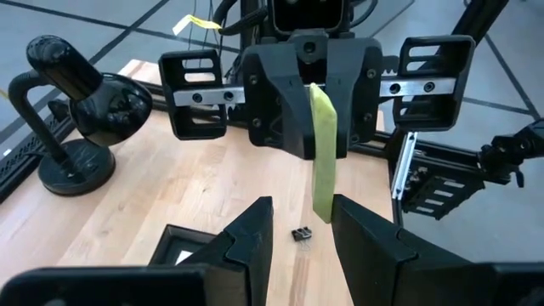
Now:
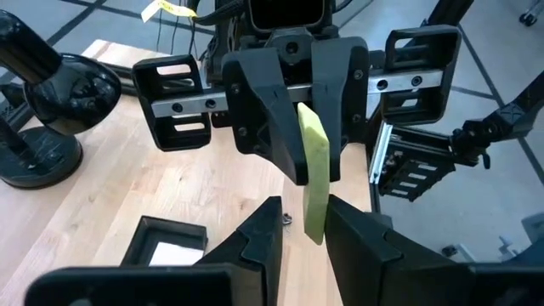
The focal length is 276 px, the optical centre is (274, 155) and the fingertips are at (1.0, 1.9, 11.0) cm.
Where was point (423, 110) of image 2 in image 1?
[436, 118]
